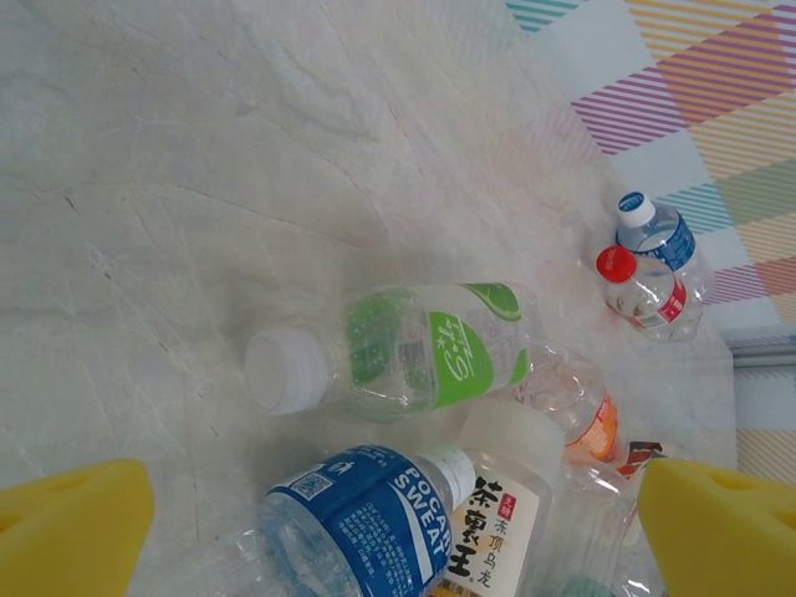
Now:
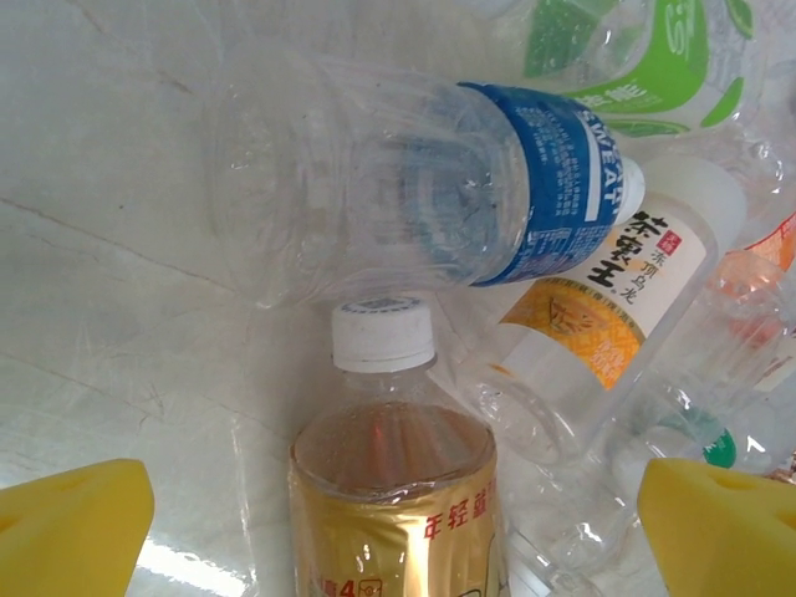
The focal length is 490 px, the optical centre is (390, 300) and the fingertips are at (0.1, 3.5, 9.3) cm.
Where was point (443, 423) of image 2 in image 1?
out of view
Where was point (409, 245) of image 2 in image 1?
out of view
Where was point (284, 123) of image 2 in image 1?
out of view
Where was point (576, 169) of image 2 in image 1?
[402, 556]
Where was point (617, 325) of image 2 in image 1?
out of view
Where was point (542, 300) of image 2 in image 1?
out of view
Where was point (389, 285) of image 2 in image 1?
out of view
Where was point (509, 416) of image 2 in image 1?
out of view
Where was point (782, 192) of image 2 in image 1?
[587, 391]
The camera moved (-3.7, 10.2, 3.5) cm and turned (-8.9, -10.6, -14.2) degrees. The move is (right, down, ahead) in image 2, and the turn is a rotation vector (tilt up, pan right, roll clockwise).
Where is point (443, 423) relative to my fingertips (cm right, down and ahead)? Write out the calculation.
In image 1: out of view, so can't triangulate
Depth by eye ≈ 15.1 cm
Right of the camera = (x − centre x) × depth / focal length = (443 − 390) × 15.1 / 490 = 1.6 cm
Down from the camera = (y − centre y) × depth / focal length = (423 − 300) × 15.1 / 490 = 3.8 cm
From the fingertips = (right, down, depth) − fingertips = (1.6, 3.8, 15.1) − (0.1, 3.5, 9.3) = (1.5, 0.3, 5.8) cm
Between the fingers? no
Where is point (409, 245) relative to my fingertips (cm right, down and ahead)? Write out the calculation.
In image 1: out of view, so can't triangulate
Depth by eye ≈ 12.5 cm
Right of the camera = (x − centre x) × depth / focal length = (409 − 390) × 12.5 / 490 = 0.5 cm
Down from the camera = (y − centre y) × depth / focal length = (245 − 300) × 12.5 / 490 = -1.4 cm
From the fingertips = (right, down, depth) − fingertips = (0.5, -1.4, 12.5) − (0.1, 3.5, 9.3) = (0.4, -4.9, 3.2) cm
Between the fingers? no
